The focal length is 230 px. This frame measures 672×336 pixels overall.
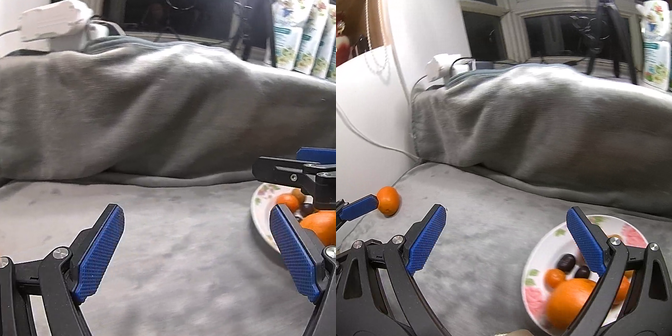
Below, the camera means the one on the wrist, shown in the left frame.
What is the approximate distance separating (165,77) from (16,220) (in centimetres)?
28.8

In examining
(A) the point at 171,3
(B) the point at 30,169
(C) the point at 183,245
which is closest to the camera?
(C) the point at 183,245

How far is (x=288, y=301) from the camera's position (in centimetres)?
19.7

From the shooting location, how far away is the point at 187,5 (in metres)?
0.856

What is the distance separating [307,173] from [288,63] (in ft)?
1.510

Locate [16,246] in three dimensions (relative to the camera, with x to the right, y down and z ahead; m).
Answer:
(-0.198, 0.104, 0.232)

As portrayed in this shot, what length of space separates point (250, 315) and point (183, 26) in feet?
3.653

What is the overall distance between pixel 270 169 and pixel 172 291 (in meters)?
0.164

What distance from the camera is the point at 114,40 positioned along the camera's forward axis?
0.254 m

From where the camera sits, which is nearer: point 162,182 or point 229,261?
point 229,261

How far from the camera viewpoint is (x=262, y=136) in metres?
0.342

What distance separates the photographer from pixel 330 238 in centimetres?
20.1

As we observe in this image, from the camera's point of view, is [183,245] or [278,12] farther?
[278,12]

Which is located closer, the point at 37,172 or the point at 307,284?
the point at 307,284

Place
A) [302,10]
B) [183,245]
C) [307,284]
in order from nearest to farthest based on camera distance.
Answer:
[307,284], [183,245], [302,10]

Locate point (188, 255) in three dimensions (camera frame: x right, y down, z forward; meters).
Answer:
(0.023, 0.106, 0.258)

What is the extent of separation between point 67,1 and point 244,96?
0.289 meters

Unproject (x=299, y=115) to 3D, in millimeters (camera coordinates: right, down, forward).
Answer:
(224, -87, 331)

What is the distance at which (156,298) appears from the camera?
0.209 metres

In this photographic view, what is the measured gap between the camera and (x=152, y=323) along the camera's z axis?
18.5cm

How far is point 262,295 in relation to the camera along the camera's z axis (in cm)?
20.9

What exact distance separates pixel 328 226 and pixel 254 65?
0.844 ft

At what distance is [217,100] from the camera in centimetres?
30.8
